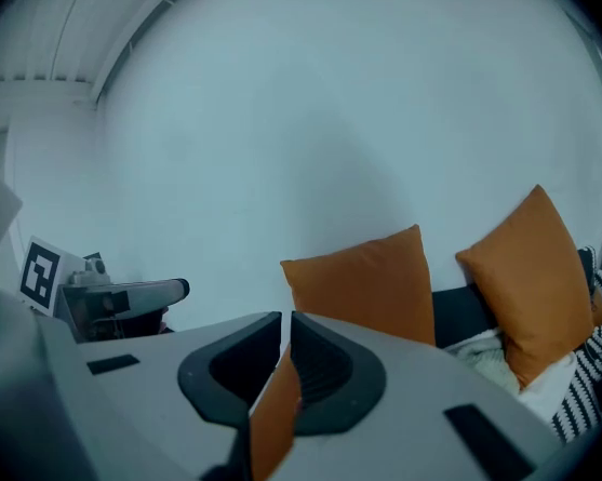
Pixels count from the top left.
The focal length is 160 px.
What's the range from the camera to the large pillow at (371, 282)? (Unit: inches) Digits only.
14.8

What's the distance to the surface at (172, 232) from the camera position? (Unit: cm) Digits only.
73.0

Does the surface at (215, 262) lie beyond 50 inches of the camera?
Nope

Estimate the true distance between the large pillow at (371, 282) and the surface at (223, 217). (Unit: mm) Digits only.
567

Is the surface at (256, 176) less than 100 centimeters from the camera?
Yep

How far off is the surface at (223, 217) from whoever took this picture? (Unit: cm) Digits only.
60.5

